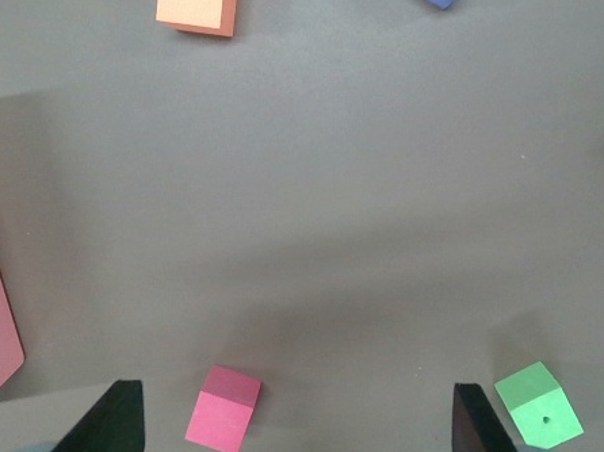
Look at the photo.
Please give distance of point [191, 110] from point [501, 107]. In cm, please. 32.8 centimeters
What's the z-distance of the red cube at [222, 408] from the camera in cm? 56.3 centimeters
